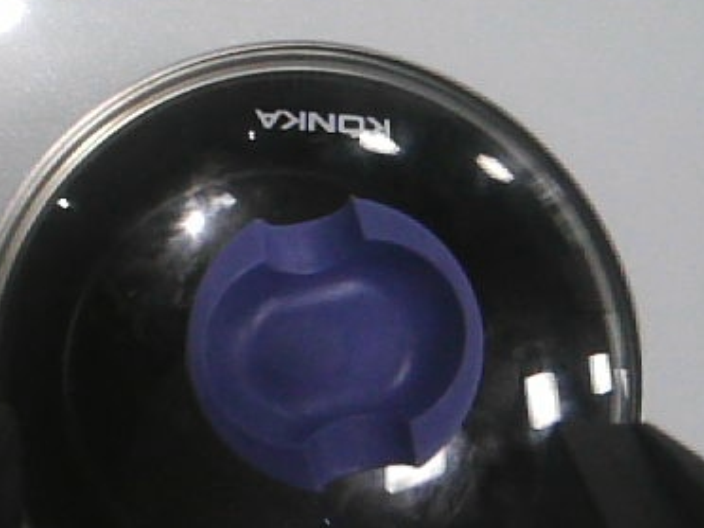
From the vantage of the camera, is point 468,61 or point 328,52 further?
point 468,61

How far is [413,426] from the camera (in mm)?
190

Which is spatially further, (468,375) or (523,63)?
(523,63)

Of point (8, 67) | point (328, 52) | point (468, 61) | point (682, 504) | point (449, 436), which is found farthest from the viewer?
point (468, 61)

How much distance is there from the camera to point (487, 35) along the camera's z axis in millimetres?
358

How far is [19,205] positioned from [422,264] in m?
0.109

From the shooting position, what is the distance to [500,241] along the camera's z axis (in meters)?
0.245

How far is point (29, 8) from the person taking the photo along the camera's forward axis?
0.336 meters

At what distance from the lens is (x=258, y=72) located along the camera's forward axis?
0.248 m

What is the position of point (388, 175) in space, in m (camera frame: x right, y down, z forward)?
(0.009, -0.023, 0.240)

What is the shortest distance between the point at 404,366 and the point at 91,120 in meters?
0.111

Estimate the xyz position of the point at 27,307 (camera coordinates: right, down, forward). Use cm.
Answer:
(-8.2, 1.1, 23.1)

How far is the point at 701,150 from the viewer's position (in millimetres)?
362

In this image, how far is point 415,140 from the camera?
245 millimetres

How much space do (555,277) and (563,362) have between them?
0.022 meters

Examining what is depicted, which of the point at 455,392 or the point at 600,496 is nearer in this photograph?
the point at 600,496

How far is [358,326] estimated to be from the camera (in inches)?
7.67

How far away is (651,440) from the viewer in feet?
0.340

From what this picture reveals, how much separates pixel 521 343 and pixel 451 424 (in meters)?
0.056

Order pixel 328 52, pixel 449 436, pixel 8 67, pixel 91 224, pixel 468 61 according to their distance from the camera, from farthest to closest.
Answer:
pixel 468 61
pixel 8 67
pixel 328 52
pixel 91 224
pixel 449 436

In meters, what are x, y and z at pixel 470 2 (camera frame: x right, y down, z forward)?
(0.045, -0.100, 0.360)
